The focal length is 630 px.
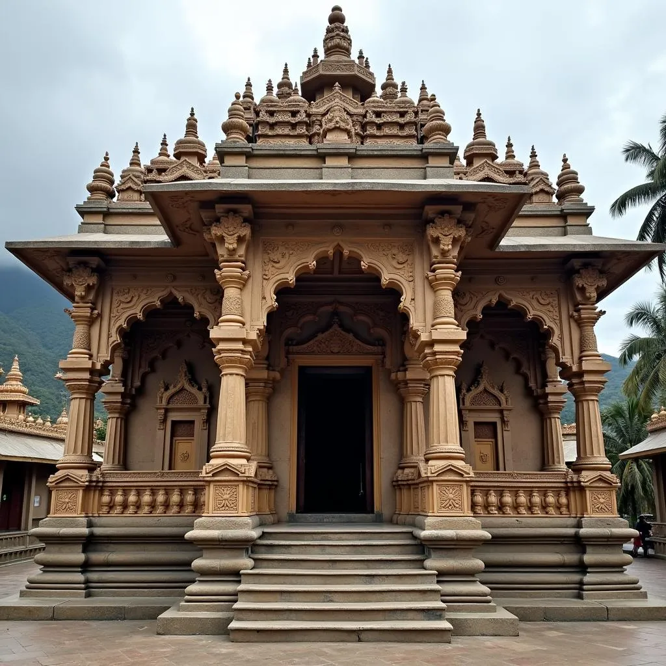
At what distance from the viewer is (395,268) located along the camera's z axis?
870 cm

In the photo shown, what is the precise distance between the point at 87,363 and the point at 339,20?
7.85 metres

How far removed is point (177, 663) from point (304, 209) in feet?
18.5

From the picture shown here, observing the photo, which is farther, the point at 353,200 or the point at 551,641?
the point at 353,200

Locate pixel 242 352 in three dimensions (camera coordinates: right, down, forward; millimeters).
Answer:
(-1163, 248, 8195)

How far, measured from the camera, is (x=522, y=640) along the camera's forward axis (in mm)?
6957

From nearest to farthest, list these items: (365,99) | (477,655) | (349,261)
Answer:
(477,655) < (349,261) < (365,99)

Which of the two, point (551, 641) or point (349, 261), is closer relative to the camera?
point (551, 641)

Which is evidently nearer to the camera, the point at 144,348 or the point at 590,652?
the point at 590,652

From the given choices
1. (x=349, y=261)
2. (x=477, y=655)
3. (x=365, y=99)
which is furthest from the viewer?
(x=365, y=99)

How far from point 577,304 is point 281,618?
635 centimetres

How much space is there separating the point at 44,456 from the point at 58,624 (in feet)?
42.6

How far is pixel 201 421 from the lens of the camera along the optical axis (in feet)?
37.8

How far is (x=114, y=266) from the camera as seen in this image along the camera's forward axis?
10031mm

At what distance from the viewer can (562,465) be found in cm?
1115

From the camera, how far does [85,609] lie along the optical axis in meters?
8.28

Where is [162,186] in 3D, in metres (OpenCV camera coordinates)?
(-2.17, -1.86, 8.10)

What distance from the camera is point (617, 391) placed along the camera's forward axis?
77938 millimetres

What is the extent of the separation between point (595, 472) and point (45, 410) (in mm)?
51503

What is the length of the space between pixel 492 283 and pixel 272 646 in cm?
629

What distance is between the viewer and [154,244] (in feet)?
31.4

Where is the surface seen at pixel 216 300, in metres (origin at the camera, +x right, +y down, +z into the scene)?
(-1.83, -0.52, 10.02)

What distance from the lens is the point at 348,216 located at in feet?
28.9
